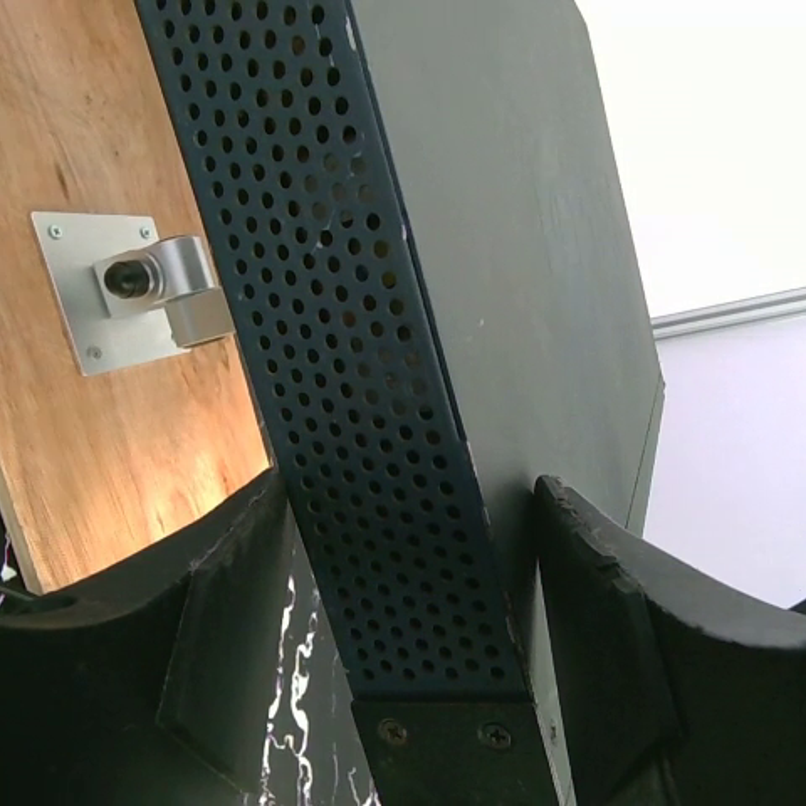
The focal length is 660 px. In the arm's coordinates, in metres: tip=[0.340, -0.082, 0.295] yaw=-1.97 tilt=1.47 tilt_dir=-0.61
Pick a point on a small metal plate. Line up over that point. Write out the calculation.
Small metal plate: pixel (74, 239)
Where the gripper would land: (417, 493)
Offset right in the picture ≈ 0.062 m, ignoring height (the point only appears left of the landing spot because of the viewpoint)
Offset up in the picture ≈ 0.226 m
Picture right, in the arm's axes = (cos(yaw), sin(yaw)) = (cos(-1.97), sin(-1.97)) = (-0.389, -0.921)
Picture up, in the arm's axes = (-sin(yaw), cos(yaw)) = (0.921, -0.389)
Move = offset right * picture right + offset up * picture up = 0.062 * (-0.389, -0.921) + 0.226 * (0.921, -0.389) = (0.184, -0.145) m
Goal = tip + move = (0.340, -0.082) + (0.184, -0.145) = (0.524, -0.227) m
Distance to move = sqrt(0.184^2 + (-0.145)^2) = 0.234 m
Lined up already (within 0.02 m)? 0.234 >= 0.02, so no
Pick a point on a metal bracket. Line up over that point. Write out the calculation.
Metal bracket: pixel (141, 298)
Where the gripper would land: (417, 493)
Offset right in the picture ≈ 0.095 m, ignoring height (the point only appears left of the landing spot because of the viewpoint)
Offset up in the picture ≈ 0.192 m
Picture right, in the arm's axes = (cos(yaw), sin(yaw)) = (cos(-1.97), sin(-1.97)) = (-0.389, -0.921)
Picture up, in the arm's axes = (-sin(yaw), cos(yaw)) = (0.921, -0.389)
Move = offset right * picture right + offset up * picture up = 0.095 * (-0.389, -0.921) + 0.192 * (0.921, -0.389) = (0.140, -0.162) m
Goal = tip + move = (0.340, -0.082) + (0.140, -0.162) = (0.480, -0.244) m
Distance to move = sqrt(0.140^2 + (-0.162)^2) = 0.214 m
Lined up already (within 0.02 m)? 0.214 >= 0.02, so no
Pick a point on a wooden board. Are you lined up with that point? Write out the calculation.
Wooden board: pixel (26, 108)
Where the gripper would land: (417, 493)
Offset right in the picture ≈ 0.009 m, ignoring height (the point only appears left of the landing spot because of the viewpoint)
Offset up in the picture ≈ 0.285 m
Picture right, in the arm's axes = (cos(yaw), sin(yaw)) = (cos(-1.97), sin(-1.97)) = (-0.389, -0.921)
Picture up, in the arm's axes = (-sin(yaw), cos(yaw)) = (0.921, -0.389)
Move = offset right * picture right + offset up * picture up = 0.009 * (-0.389, -0.921) + 0.285 * (0.921, -0.389) = (0.259, -0.119) m
Goal = tip + move = (0.340, -0.082) + (0.259, -0.119) = (0.599, -0.201) m
Distance to move = sqrt(0.259^2 + (-0.119)^2) = 0.285 m
Lined up (within 0.02 m)? 0.285 >= 0.02, so no
